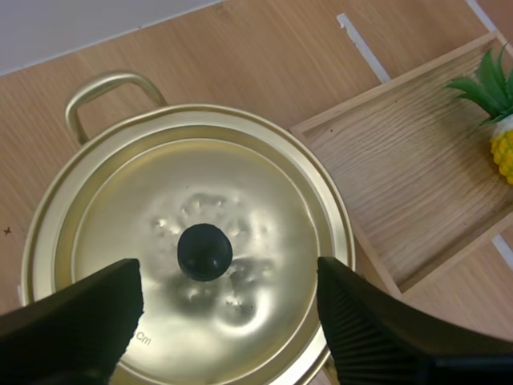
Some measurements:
**What's the grasp width for the black knob?**
25 millimeters

**From where this photo was taken, how far away is the black knob?**
140 millimeters

**please estimate depth for the round golden metal pot**
175 millimeters

